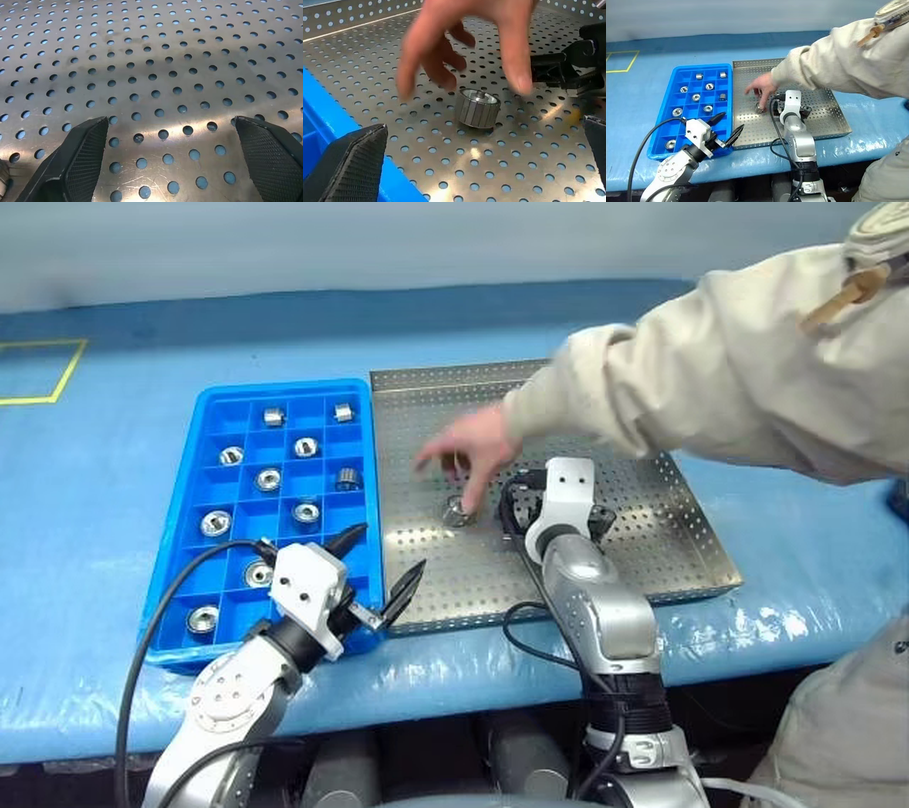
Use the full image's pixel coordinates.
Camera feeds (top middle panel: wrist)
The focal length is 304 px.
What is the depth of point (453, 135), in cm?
26.0
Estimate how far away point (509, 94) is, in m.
0.312
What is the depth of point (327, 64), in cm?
34.7
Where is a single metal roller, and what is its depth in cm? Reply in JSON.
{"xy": [476, 108], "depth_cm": 25.1}
